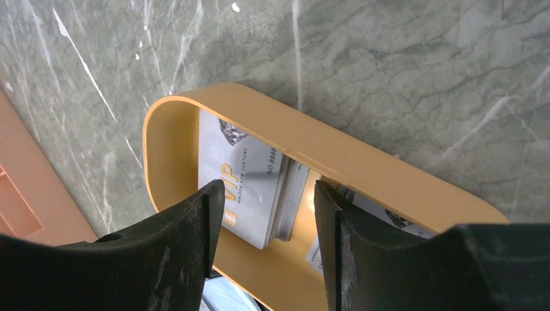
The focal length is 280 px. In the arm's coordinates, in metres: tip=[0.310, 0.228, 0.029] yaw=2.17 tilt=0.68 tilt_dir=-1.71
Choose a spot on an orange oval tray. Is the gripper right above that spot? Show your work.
Orange oval tray: pixel (383, 181)
Going straight down, the gripper lands at: (270, 188)
Error right in the picture ≈ 0.057 m
Error up in the picture ≈ 0.027 m
Picture right, in the arm's axes = (cos(yaw), sin(yaw)) = (cos(2.17), sin(2.17)) = (-0.564, 0.826)
Picture up, in the arm's axes = (-sin(yaw), cos(yaw)) = (-0.826, -0.564)
Move = error right × picture right + error up × picture up = 0.057 × (-0.564, 0.826) + 0.027 × (-0.826, -0.564) = (-0.054, 0.032) m
Goal = tip + move = (0.310, 0.228) + (-0.054, 0.032) = (0.256, 0.260) m
Length of the move = √((-0.054)² + 0.032²) = 0.063 m
Lined up (within 0.02 m)? 0.063 ≥ 0.02, so no
